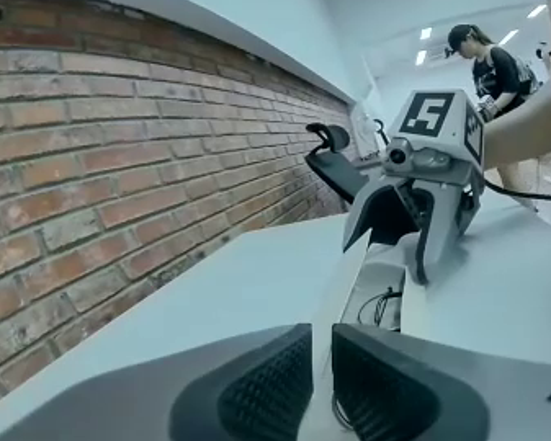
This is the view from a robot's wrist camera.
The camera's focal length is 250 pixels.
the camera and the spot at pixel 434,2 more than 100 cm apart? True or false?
true
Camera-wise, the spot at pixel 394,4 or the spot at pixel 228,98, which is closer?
spot at pixel 228,98
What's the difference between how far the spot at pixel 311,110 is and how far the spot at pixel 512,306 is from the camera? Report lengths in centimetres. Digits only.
153
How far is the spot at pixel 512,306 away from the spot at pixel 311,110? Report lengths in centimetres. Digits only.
175
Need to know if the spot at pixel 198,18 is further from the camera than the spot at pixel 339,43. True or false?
false
